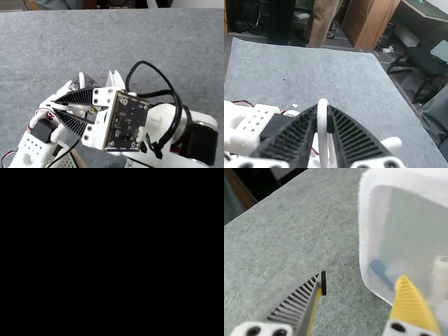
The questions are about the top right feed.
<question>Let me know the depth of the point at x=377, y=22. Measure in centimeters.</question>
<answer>It's 198.3cm away.</answer>
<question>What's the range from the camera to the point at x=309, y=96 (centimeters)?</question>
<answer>The point at x=309, y=96 sits about 51.3cm away.</answer>
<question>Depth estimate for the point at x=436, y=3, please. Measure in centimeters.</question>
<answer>The camera is 226.2cm from the point at x=436, y=3.</answer>
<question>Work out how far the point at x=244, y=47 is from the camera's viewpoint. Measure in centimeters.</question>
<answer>About 57.1cm from the camera.</answer>
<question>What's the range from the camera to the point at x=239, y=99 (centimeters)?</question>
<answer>Roughly 44.5cm from the viewpoint.</answer>
